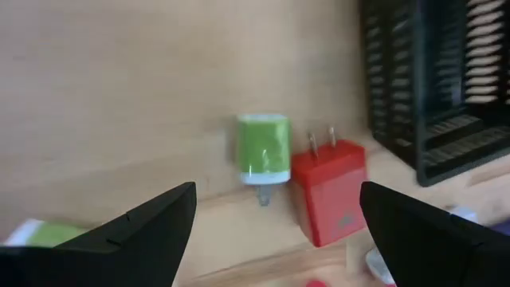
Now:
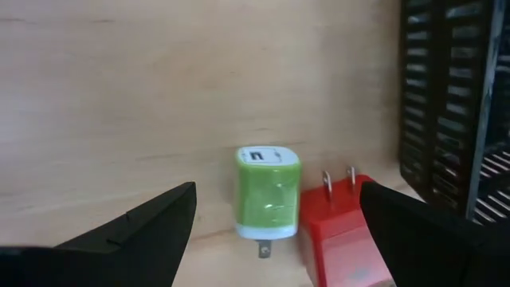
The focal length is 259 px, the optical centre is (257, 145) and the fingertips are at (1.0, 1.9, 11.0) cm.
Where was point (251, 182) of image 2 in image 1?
[249, 134]
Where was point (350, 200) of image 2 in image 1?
[332, 154]
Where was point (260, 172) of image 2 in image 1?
[257, 125]
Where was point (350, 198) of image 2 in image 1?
[332, 154]
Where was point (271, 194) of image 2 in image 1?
[267, 144]
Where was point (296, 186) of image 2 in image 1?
[287, 140]
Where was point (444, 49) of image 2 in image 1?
[391, 27]
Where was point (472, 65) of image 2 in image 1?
[407, 42]
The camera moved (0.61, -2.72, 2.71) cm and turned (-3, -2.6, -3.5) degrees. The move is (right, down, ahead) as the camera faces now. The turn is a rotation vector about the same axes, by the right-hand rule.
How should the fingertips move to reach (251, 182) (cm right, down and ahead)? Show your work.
Match in image 1: (249, 134)
Lens distortion: small
With the camera's turn undone = (249, 134) rotated by (3, 2.6, 3.5) degrees = (262, 120)
Disparity in y = 120 - 182 = -62 px
Pixels from centre = 120 - 145 = -25 px
Depth = (focal length * move down - pixels from centre * move ahead) / disparity = (259 * (-2.72) - (-25) * 2.71) / (-62) = (-704.48 - (-67.75)) / (-62) = -636.73 / (-62) = 10.3 cm
Right of the camera = (x - centre x) * depth / focal length = (251 - 257) * 10.3 / 259 = -0.2 cm
Down from the camera = (y - centre y) * depth / focal length = (182 - 145) * 10.3 / 259 = 1.5 cm
Offset = (right, down, depth) - fingertips = (-0.2, 1.5, 10.3) - (1.0, 1.9, 11.0) = (-1.2, -0.4, -0.7) cm
Between the fingers? yes
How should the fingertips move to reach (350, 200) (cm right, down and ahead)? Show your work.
Match in image 1: (332, 154)
Lens distortion: small
With the camera's turn undone = (332, 154) rotated by (3, 2.6, 3.5) degrees = (345, 145)
Disparity in y = 145 - 200 = -55 px
Pixels from centre = 145 - 145 = 0 px
Depth = (focal length * move down - pixels from centre * move ahead) / disparity = (259 * (-2.72) - 0 * 2.71) / (-55) = (-704.48 - 0) / (-55) = -704.48 / (-55) = 12.8 cm
Right of the camera = (x - centre x) * depth / focal length = (350 - 257) * 12.8 / 259 = 4.6 cm
Down from the camera = (y - centre y) * depth / focal length = (200 - 145) * 12.8 / 259 = 2.7 cm
Offset = (right, down, depth) - fingertips = (4.6, 2.7, 12.8) - (1.0, 1.9, 11.0) = (3.6, 0.8, 1.8) cm
Between the fingers? maybe
